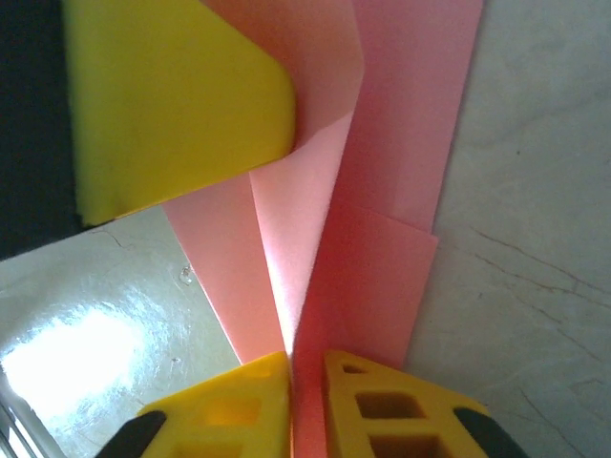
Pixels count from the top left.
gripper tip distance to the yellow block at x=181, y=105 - 7.0 centimetres
